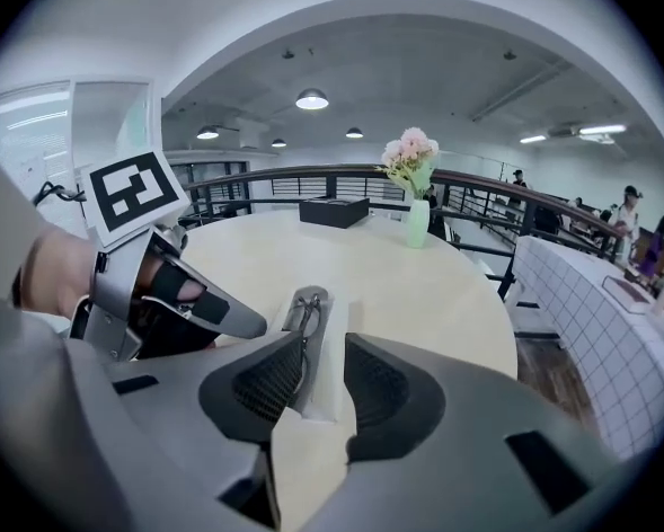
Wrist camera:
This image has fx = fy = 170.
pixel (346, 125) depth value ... 407 cm
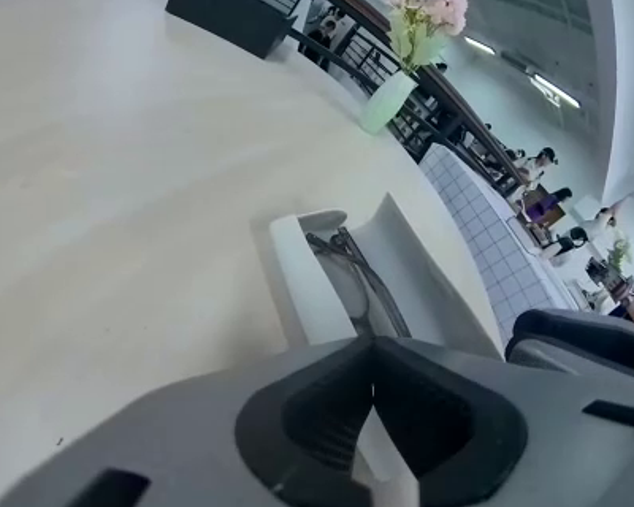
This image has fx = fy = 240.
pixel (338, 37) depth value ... 384 cm
